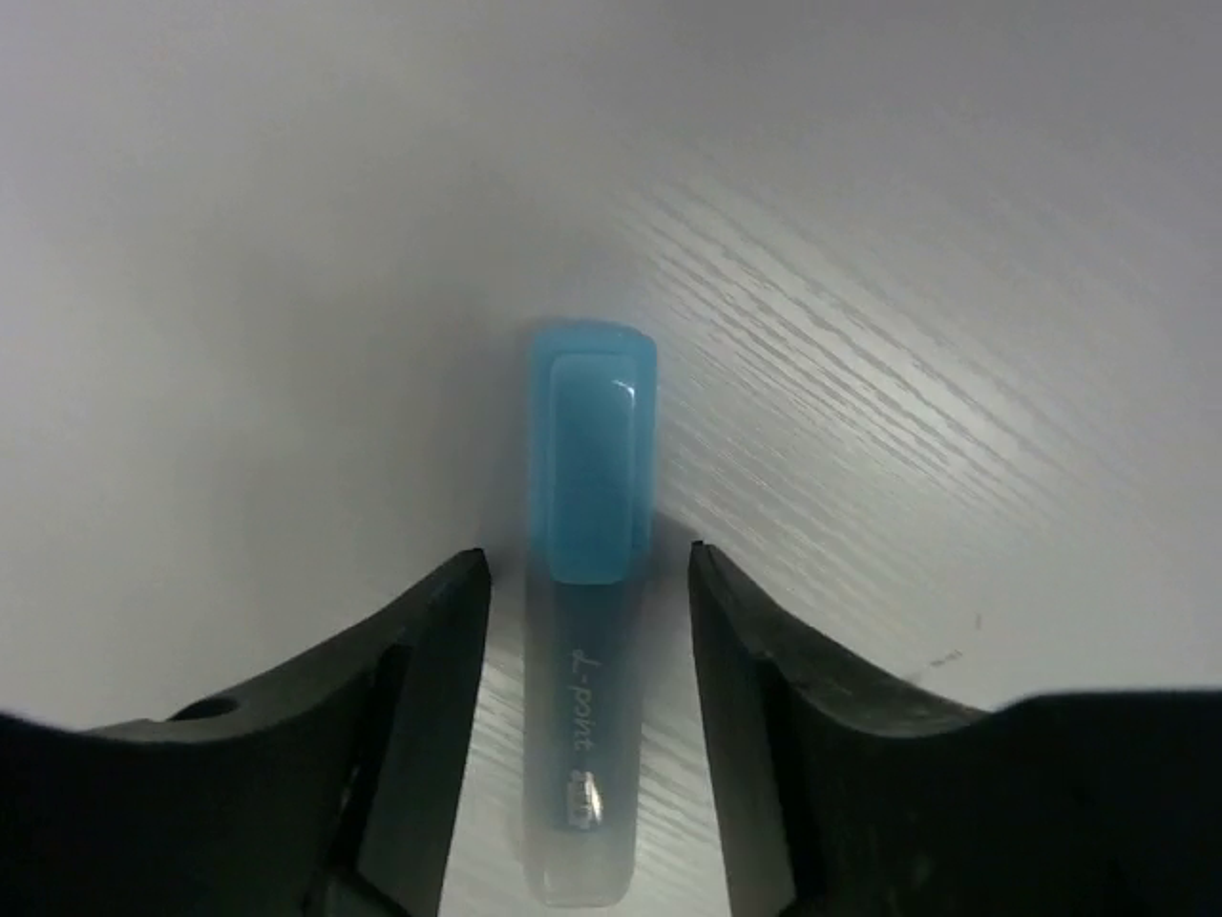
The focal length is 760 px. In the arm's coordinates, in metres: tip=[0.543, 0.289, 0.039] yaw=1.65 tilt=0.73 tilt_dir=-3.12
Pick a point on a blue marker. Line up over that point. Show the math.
Blue marker: at (590, 449)
Going straight down, the gripper lands at: (588, 561)
Offset right in the image ≈ 0.001 m
Offset up in the image ≈ 0.024 m
Image right, in the arm's axes = (cos(yaw), sin(yaw)) = (cos(1.65), sin(1.65)) = (-0.079, 0.997)
Image up, in the arm's axes = (-sin(yaw), cos(yaw)) = (-0.997, -0.079)
Move = offset right · image right + offset up · image up = 0.001 · (-0.079, 0.997) + 0.024 · (-0.997, -0.079) = (-0.024, -0.001) m
Goal = tip + move = (0.543, 0.289) + (-0.024, -0.001) = (0.519, 0.288) m
Length of the move = √((-0.024)² + (-0.001)²) = 0.024 m
Already lined up (within 0.02 m)? 0.024 ≥ 0.02, so no
